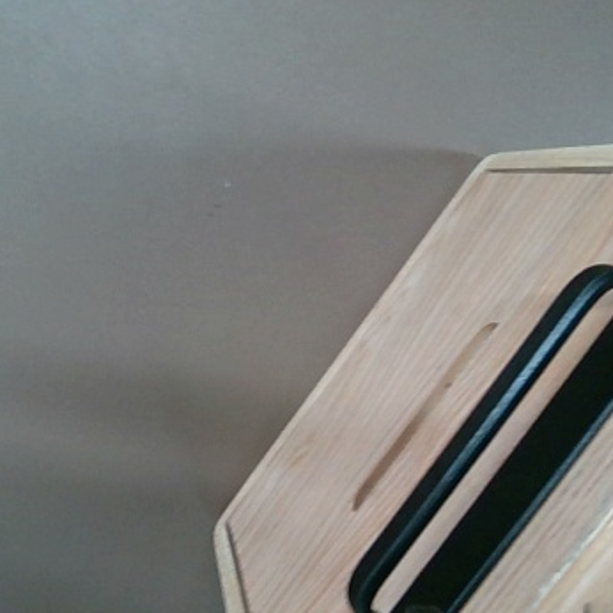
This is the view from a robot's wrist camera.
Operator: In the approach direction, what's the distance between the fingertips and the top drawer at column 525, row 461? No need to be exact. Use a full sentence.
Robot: Counting only the direction the gripper points, the top drawer at column 525, row 461 is ahead of the jaw tips by 9 centimetres.
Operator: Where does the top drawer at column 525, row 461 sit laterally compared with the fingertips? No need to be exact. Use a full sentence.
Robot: The arm's lateral step to align the jaws with the top drawer at column 525, row 461 is 12 centimetres right.
